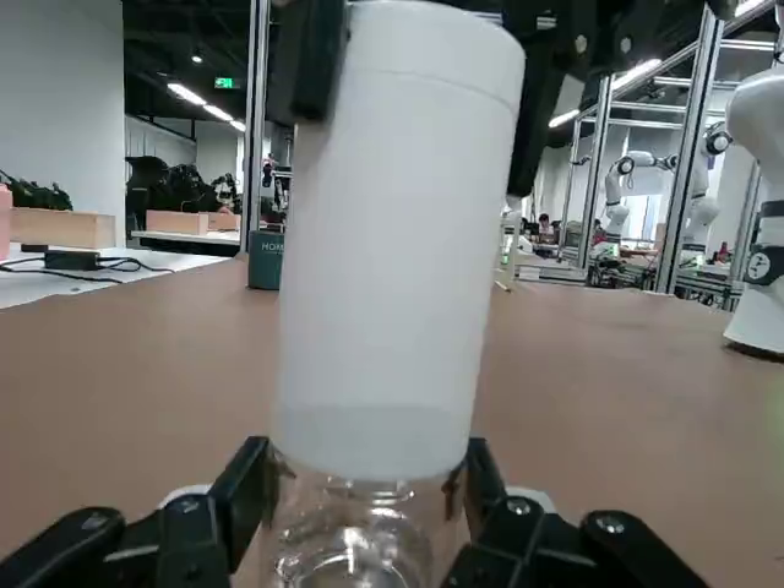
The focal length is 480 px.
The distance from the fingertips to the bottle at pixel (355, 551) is 3.6 centimeters.
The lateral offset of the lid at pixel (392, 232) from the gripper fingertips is 0.8 centimeters to the right.
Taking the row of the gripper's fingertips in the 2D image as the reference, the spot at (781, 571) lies below it.
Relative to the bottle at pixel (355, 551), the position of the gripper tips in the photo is higher.
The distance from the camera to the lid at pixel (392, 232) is 11.2 centimeters.
